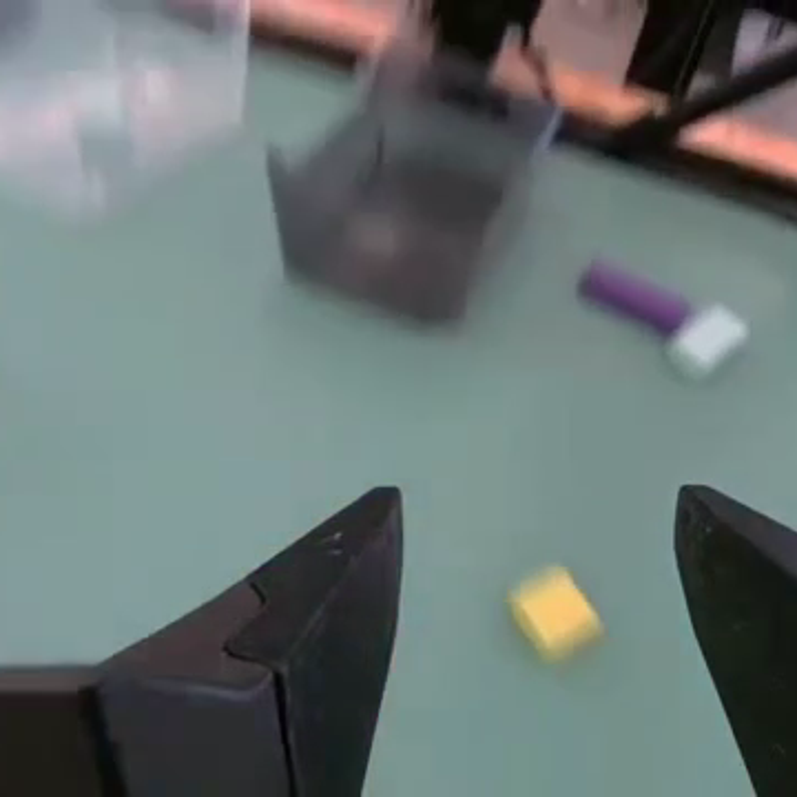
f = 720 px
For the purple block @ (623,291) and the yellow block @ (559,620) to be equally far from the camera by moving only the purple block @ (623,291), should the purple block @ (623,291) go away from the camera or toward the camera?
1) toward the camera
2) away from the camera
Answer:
1
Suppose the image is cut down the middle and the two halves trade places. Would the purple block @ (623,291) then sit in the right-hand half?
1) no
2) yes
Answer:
1
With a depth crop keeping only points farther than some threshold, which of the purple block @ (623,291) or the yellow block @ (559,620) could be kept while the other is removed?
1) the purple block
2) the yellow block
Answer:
1
